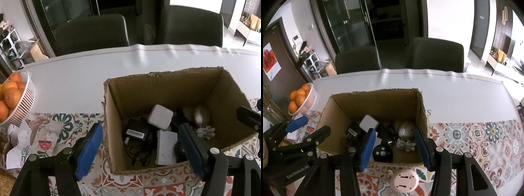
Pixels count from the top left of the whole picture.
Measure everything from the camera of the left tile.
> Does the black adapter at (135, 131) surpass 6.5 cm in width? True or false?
False.
